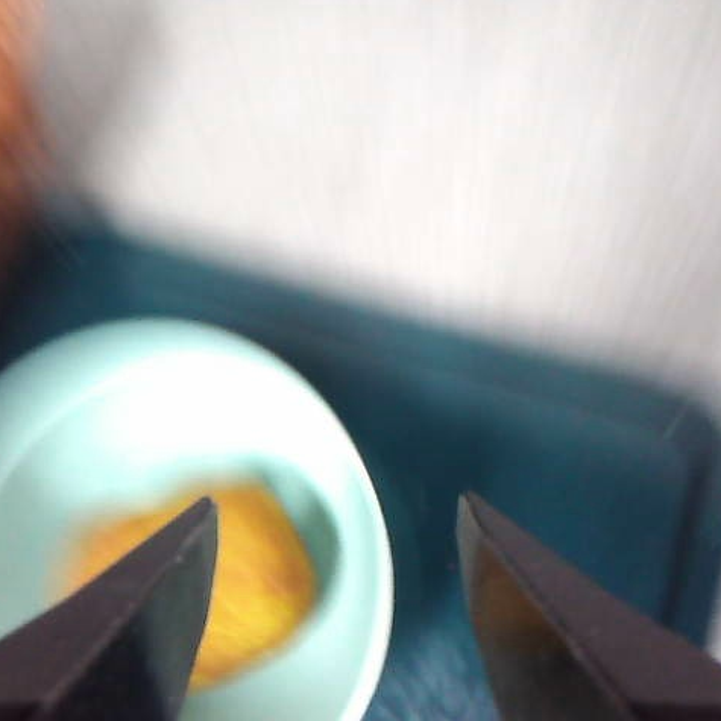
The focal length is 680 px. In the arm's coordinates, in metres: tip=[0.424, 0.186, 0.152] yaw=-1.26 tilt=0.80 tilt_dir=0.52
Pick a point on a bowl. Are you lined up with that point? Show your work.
Bowl: at (18, 450)
Spot straight below the gripper: (387, 560)
Error right in the image ≈ -0.122 m
Error up in the image ≈ 0.038 m
Image right, in the arm's axes = (cos(yaw), sin(yaw)) = (cos(-1.26), sin(-1.26)) = (0.306, -0.952)
Image up, in the arm's axes = (-sin(yaw), cos(yaw)) = (0.952, 0.306)
Move = error right · image right + error up · image up = -0.122 · (0.306, -0.952) + 0.038 · (0.952, 0.306) = (-0.001, 0.128) m
Target = tip + move = (0.424, 0.186) + (-0.001, 0.128) = (0.423, 0.314) m
Distance to move = √((-0.001)² + 0.128²) = 0.128 m
Lined up (within 0.02 m)? 0.128 ≥ 0.02, so no
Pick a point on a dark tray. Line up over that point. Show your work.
Dark tray: at (553, 450)
Spot straight below the gripper: (387, 560)
Error right in the image ≈ 0.051 m
Error up in the image ≈ 0.041 m
Image right, in the arm's axes = (cos(yaw), sin(yaw)) = (cos(-1.26), sin(-1.26)) = (0.306, -0.952)
Image up, in the arm's axes = (-sin(yaw), cos(yaw)) = (0.952, 0.306)
Move = error right · image right + error up · image up = 0.051 · (0.306, -0.952) + 0.041 · (0.952, 0.306) = (0.055, -0.036) m
Target = tip + move = (0.424, 0.186) + (0.055, -0.036) = (0.479, 0.150) m
Distance to move = √(0.055² + (-0.036)²) = 0.066 m
Lined up before moving (within 0.02 m)? 0.066 ≥ 0.02, so no
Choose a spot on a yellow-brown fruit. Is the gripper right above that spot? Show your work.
Yellow-brown fruit: at (240, 576)
Spot straight below the gripper: (387, 560)
Error right in the image ≈ -0.042 m
Error up in the image ≈ -0.003 m
Image right, in the arm's axes = (cos(yaw), sin(yaw)) = (cos(-1.26), sin(-1.26)) = (0.306, -0.952)
Image up, in the arm's axes = (-sin(yaw), cos(yaw)) = (0.952, 0.306)
Move = error right · image right + error up · image up = -0.042 · (0.306, -0.952) + (-0.003) · (0.952, 0.306) = (-0.016, 0.039) m
Target = tip + move = (0.424, 0.186) + (-0.016, 0.039) = (0.408, 0.225) m
Distance to move = √((-0.016)² + 0.039²) = 0.042 m
Lined up (within 0.02 m)? 0.042 ≥ 0.02, so no
